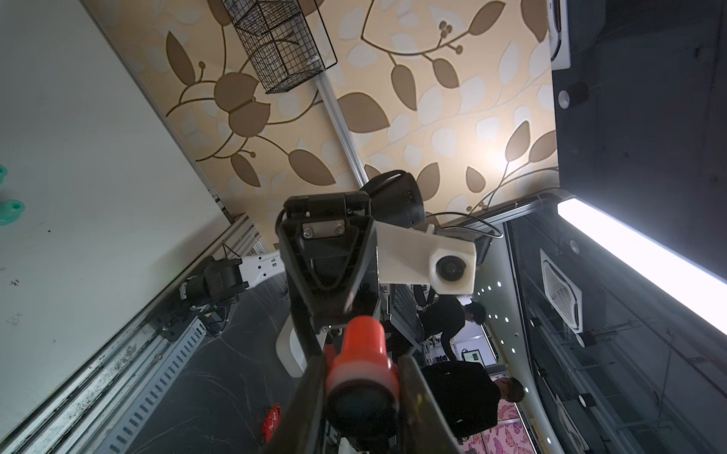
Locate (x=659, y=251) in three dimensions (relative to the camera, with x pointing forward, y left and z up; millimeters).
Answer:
(451, -530, -41)

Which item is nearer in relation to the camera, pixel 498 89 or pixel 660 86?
pixel 498 89

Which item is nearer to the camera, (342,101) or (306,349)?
(306,349)

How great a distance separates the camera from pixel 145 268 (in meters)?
0.493

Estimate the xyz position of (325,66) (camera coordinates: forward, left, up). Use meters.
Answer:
(0.608, 0.087, 0.360)

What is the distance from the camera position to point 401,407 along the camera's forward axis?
6.3 centimetres

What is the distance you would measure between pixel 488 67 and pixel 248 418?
0.965 meters

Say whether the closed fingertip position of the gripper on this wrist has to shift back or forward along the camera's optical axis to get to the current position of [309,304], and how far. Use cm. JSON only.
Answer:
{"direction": "forward", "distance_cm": 4.7}

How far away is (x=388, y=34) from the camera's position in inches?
23.26

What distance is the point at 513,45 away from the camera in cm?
58.2

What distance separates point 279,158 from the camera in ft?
2.443

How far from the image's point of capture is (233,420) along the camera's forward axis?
55.9 cm

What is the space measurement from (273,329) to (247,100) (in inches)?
24.39

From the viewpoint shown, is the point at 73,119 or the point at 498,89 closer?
the point at 73,119

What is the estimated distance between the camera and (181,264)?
22.25 inches

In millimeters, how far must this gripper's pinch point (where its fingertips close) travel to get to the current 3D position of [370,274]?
94

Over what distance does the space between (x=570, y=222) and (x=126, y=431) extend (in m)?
0.936

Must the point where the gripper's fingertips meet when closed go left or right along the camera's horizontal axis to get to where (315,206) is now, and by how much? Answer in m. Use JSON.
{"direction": "left", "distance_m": 0.035}

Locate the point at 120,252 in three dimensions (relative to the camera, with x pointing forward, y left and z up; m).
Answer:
(0.462, 0.441, -0.044)

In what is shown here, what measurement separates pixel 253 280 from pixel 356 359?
519 mm

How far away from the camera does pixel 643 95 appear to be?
221.6cm

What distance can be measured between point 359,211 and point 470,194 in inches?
25.31

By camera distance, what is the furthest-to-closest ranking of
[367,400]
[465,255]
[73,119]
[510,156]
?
1. [510,156]
2. [73,119]
3. [465,255]
4. [367,400]

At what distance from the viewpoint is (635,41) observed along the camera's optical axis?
2.120m

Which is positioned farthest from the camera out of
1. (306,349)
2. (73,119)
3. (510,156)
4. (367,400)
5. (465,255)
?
(510,156)

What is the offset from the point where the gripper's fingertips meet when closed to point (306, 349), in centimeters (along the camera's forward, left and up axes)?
(5.2, 3.3, -1.7)

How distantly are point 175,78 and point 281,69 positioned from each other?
30.0 cm
